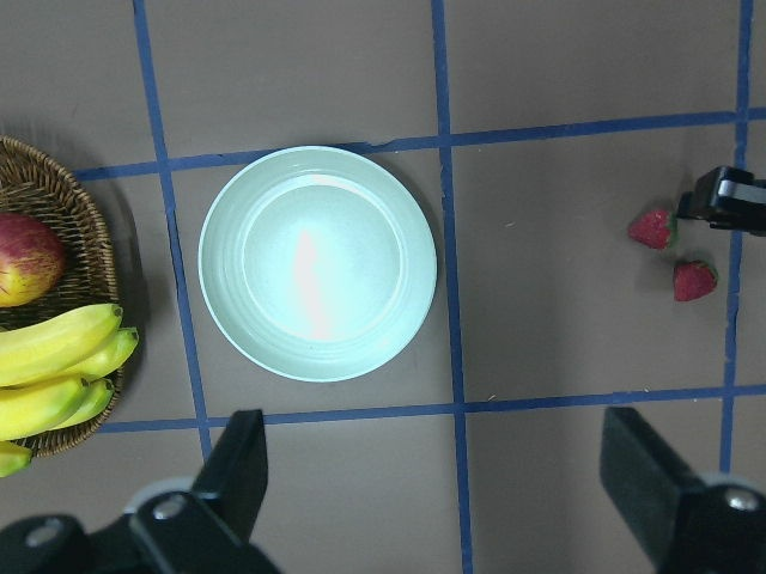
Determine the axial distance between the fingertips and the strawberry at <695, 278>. 29.8 centimeters
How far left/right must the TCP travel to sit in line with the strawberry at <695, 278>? right: 22.5 centimeters
